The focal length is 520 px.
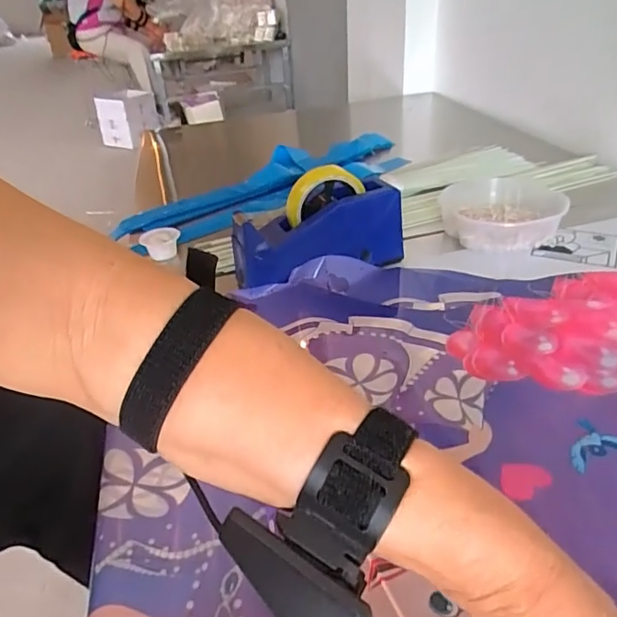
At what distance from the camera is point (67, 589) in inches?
32.77

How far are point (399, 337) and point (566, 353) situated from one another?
0.500 feet

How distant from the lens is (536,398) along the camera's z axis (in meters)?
0.430

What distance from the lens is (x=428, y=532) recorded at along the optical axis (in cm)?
20.0

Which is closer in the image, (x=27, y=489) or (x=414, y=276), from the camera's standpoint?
(x=27, y=489)

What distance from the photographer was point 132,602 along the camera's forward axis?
1.080 feet

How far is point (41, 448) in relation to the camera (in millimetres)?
448

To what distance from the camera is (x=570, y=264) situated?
61.5 centimetres

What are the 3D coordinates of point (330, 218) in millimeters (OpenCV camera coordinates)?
(25, -105, 594)

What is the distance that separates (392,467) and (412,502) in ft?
0.047

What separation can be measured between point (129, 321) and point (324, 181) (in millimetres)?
409

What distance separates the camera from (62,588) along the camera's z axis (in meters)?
0.831

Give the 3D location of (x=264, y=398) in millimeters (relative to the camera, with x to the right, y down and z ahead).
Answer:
(-18, 36, 215)

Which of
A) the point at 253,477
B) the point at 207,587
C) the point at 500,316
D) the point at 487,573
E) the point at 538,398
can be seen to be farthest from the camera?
the point at 500,316

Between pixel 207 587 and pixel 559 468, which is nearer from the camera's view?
pixel 207 587

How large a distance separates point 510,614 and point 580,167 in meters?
0.818

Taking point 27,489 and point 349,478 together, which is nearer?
point 349,478

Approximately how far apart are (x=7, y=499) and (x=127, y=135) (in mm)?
2558

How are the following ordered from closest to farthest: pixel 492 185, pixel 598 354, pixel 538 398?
pixel 538 398, pixel 598 354, pixel 492 185

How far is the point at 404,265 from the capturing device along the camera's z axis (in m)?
0.643

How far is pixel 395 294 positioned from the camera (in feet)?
1.936

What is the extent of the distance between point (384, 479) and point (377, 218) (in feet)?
1.474

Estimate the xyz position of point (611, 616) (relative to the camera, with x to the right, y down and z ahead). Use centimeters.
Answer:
(10.3, 10.4, 18.0)
